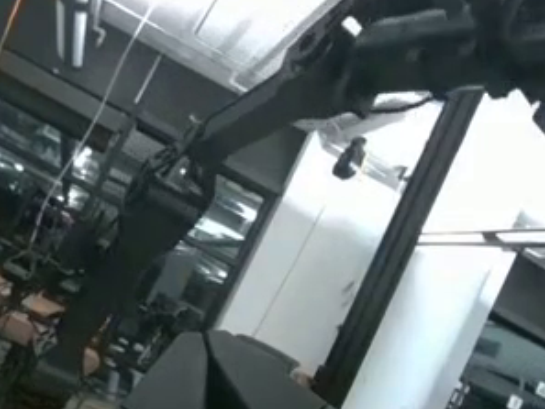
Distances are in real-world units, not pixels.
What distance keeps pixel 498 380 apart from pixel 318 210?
2049 mm

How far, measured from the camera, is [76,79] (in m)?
4.658

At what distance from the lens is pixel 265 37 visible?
446.6 cm

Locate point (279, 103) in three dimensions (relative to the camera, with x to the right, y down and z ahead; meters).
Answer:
(0.003, -0.091, 0.562)

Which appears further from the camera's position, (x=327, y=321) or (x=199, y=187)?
(x=327, y=321)

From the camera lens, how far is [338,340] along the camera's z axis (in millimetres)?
854

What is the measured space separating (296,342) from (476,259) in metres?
1.498

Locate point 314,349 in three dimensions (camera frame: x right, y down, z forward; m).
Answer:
(0.322, 1.171, 4.865)

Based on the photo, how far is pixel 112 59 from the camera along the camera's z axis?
4.780 m

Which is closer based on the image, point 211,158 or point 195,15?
point 211,158

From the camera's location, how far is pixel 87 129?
4632 mm

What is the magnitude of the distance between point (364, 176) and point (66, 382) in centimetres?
463.6

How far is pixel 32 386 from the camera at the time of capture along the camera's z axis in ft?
2.193

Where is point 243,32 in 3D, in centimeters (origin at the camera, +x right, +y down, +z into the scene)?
(-23.9, -125.8, 449.8)

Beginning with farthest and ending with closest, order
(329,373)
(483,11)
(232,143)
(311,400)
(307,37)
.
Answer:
(329,373) → (232,143) → (307,37) → (483,11) → (311,400)

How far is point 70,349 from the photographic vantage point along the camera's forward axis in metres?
0.673

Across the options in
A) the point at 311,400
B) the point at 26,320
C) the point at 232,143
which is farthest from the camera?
the point at 26,320

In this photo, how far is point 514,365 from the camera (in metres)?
5.289

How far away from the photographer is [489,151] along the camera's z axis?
384.3cm

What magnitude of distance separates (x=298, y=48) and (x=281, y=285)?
171.10 inches

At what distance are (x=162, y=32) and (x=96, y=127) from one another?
0.961m

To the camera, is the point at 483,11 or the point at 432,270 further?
the point at 432,270

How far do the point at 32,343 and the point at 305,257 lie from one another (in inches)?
167.58
